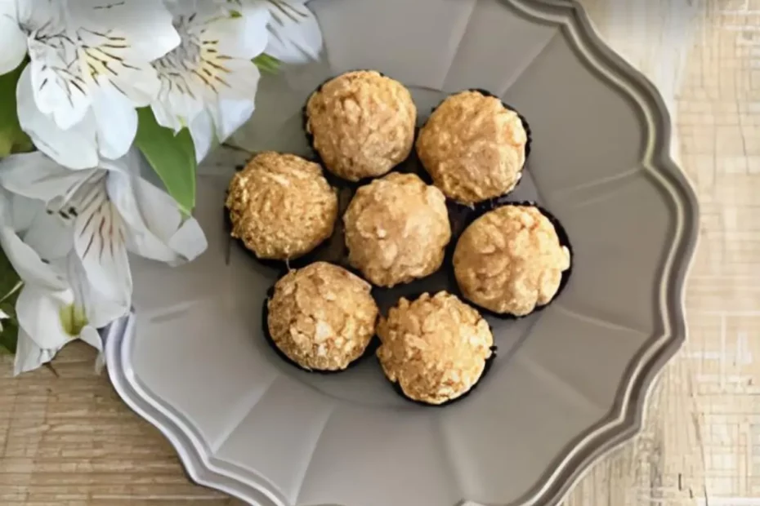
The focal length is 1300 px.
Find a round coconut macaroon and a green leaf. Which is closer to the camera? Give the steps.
Round coconut macaroon: at (434, 348), depth ≈ 42.0 cm
Green leaf: at (169, 157), depth ≈ 38.2 cm
Depths: 38.2 < 42.0
Closer to the camera: green leaf
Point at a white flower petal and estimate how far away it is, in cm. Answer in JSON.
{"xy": [103, 246], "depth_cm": 38.7}
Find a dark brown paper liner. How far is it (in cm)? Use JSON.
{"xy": [560, 236], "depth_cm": 44.0}
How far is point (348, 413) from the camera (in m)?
0.432
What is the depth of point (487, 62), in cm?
45.4
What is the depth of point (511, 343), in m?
0.437
